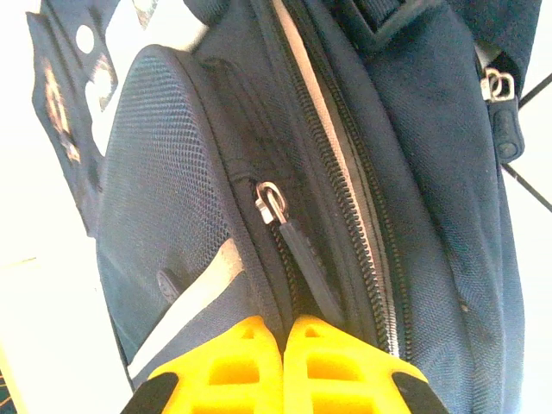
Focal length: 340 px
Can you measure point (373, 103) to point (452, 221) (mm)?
44 millimetres.
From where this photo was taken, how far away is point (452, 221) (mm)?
106 millimetres.
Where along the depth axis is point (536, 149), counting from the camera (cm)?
14.2 centimetres.
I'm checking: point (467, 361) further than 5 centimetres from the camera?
Yes.
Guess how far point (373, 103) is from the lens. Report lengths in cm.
10.3 centimetres.
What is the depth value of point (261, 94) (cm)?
10.4 centimetres.
